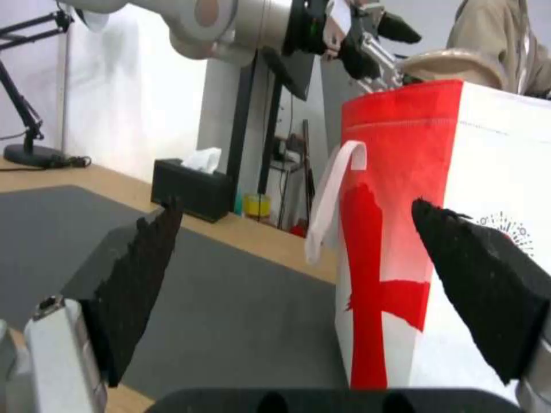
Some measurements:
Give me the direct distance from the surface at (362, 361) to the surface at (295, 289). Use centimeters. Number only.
30.3
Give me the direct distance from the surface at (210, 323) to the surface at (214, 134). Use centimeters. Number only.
75.3
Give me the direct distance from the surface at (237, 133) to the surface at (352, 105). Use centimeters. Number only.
79.2
